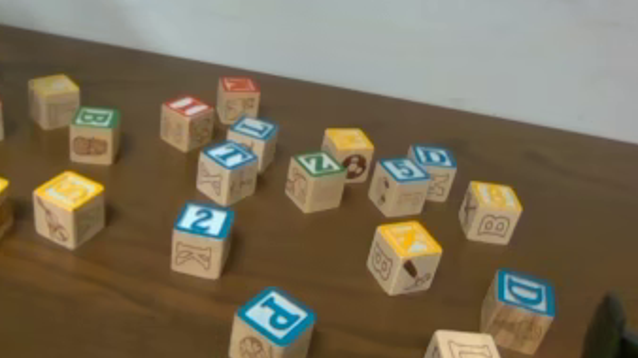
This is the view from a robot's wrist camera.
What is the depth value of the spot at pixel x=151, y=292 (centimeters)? About 33.8 centimeters.
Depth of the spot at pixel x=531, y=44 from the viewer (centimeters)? Roughly 59.7 centimeters.
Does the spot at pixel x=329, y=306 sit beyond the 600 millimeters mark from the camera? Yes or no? no
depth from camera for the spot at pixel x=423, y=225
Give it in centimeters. Close to 44.9 centimeters.
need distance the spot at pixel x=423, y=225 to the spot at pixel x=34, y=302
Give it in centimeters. About 26.4 centimeters.
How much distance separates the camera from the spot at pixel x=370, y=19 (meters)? I'd say 0.594 meters.
